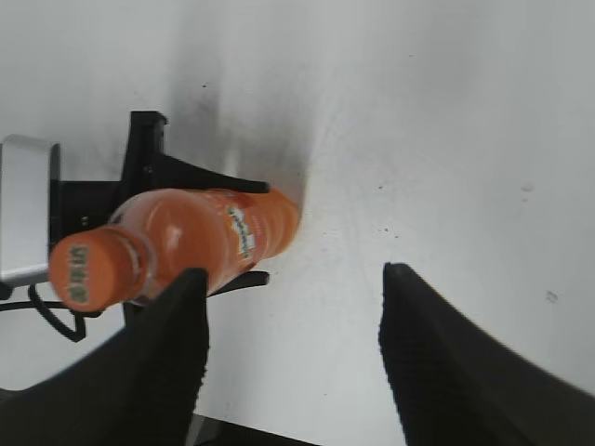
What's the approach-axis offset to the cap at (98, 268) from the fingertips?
about 42 mm
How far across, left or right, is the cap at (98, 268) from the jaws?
70 mm to the left
